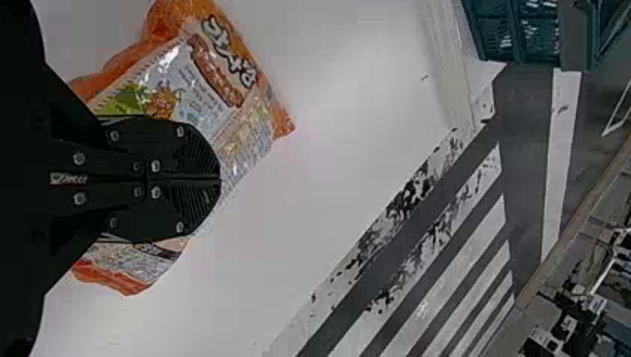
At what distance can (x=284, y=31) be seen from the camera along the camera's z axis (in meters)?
0.315

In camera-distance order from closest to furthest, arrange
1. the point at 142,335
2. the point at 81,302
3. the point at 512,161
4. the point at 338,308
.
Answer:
the point at 81,302 → the point at 142,335 → the point at 338,308 → the point at 512,161

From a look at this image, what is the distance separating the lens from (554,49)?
0.435 m

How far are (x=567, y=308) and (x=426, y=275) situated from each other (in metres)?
5.792

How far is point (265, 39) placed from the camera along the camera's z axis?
0.306 metres

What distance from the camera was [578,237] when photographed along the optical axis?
576.0cm

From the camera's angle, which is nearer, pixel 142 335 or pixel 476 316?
pixel 142 335

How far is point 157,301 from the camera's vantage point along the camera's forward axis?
1.107 feet

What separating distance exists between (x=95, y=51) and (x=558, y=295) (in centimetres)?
715.0

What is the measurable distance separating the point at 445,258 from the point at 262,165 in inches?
108.18

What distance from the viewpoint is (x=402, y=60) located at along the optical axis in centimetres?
43.1

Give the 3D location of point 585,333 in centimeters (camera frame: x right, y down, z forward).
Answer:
(582.8, 345.6, 705.9)

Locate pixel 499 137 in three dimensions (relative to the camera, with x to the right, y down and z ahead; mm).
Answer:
(1393, -309, 2507)

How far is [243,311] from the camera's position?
0.422 metres

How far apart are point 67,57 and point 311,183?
26.8 centimetres

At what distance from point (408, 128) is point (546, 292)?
6656mm

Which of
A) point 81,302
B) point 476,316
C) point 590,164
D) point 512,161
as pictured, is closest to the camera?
point 81,302

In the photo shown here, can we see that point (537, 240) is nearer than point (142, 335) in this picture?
No

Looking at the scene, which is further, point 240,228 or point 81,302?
point 240,228

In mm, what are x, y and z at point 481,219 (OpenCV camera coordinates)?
(1465, 386, 2933)

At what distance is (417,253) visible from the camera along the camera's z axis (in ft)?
7.837

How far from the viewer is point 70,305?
0.286 meters

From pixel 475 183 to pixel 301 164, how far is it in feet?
8.209
